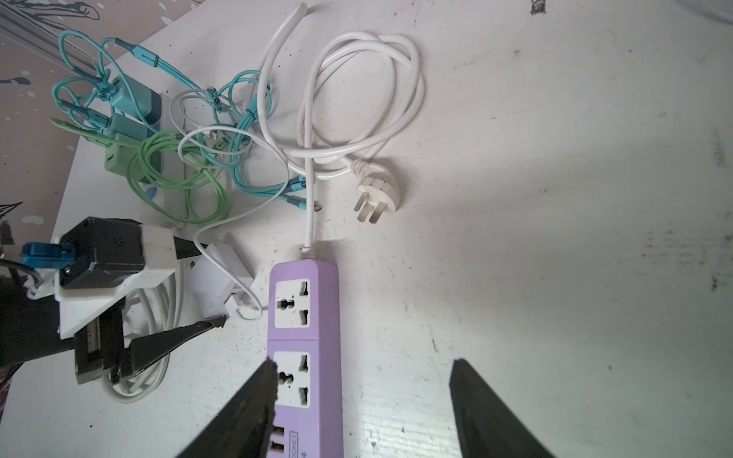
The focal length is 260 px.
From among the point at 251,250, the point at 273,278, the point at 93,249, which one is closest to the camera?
the point at 93,249

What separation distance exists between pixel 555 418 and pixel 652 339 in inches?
2.59

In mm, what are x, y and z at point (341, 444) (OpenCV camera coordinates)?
(-18, 153, 191)

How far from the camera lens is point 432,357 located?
0.18 metres

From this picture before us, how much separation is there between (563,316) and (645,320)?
0.121 feet

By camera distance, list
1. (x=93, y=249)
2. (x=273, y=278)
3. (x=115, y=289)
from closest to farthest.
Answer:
(x=93, y=249)
(x=115, y=289)
(x=273, y=278)

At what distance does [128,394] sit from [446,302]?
364 millimetres

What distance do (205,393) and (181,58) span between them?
47.3cm

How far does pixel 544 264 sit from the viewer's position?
0.539 feet

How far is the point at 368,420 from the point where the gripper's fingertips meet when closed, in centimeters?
12.6

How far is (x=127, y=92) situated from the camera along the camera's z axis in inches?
12.60

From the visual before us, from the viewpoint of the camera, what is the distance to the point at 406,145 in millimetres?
223

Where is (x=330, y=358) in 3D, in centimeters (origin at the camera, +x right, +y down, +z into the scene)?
(-2.7, 9.5, 19.4)

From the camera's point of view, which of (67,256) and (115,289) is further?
(115,289)

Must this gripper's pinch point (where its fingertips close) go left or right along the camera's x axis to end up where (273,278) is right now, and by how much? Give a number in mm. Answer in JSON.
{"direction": "left", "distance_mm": 75}

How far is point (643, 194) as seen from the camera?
0.496ft

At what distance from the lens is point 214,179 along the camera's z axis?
0.954 feet

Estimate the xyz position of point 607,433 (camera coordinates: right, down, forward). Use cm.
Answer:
(13.0, 10.5, 13.8)

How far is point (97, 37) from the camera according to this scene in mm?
549

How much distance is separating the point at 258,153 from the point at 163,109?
182mm

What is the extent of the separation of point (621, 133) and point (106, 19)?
0.83 meters

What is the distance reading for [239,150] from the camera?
29.1 cm

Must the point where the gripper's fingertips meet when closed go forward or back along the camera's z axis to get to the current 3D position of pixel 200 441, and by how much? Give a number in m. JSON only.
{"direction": "back", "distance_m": 0.035}

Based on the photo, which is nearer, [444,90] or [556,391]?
[556,391]

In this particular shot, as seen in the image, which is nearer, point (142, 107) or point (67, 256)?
point (67, 256)

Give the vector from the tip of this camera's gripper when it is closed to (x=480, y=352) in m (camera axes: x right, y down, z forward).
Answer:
(0.077, 0.028, 0.075)

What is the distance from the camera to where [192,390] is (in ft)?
0.87
